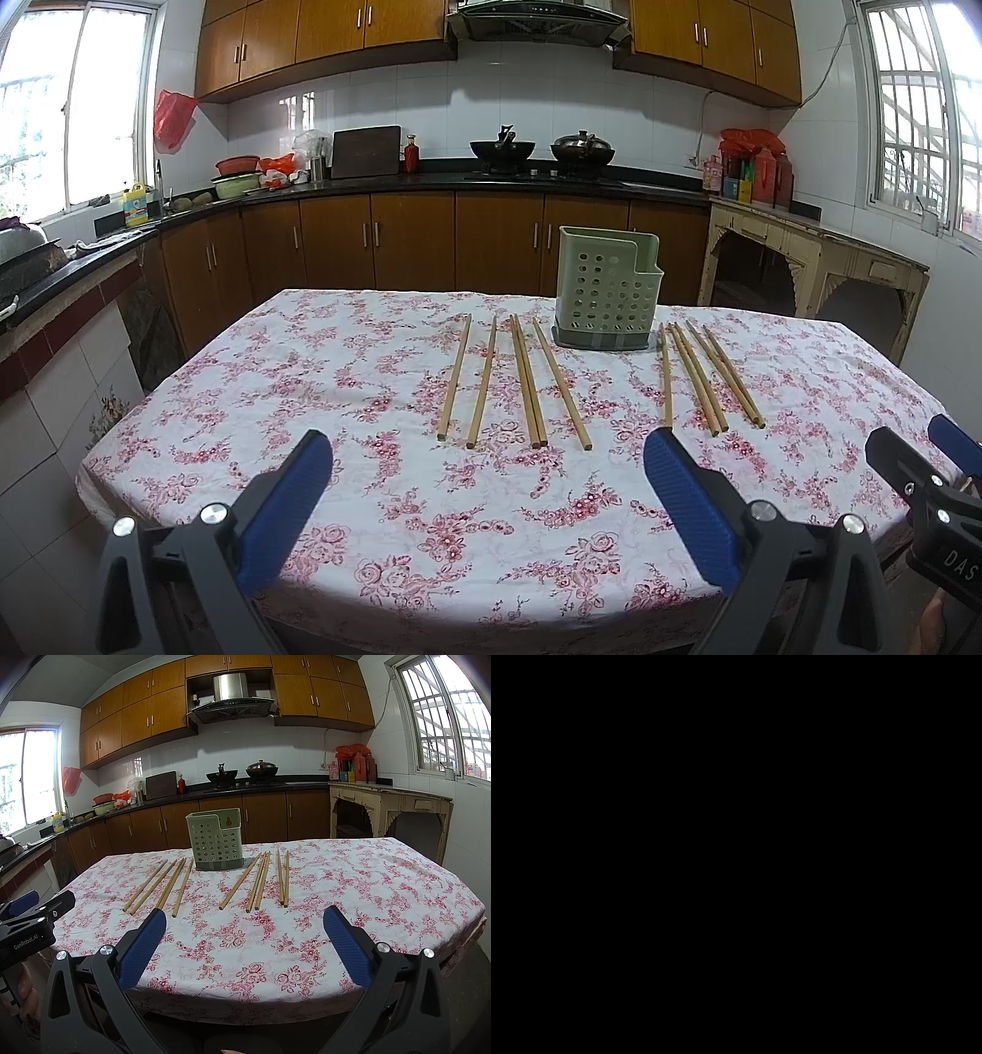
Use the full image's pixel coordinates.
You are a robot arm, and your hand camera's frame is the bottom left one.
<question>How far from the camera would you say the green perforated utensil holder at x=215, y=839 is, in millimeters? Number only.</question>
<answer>460</answer>
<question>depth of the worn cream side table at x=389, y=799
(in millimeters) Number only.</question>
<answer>759</answer>
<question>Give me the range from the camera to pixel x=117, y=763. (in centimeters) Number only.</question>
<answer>197.0</answer>
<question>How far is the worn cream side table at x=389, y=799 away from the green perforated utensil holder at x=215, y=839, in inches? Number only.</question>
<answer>36.5</answer>
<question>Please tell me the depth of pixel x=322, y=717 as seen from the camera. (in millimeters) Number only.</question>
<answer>1427</answer>
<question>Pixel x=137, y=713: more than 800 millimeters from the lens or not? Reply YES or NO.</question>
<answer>YES.</answer>
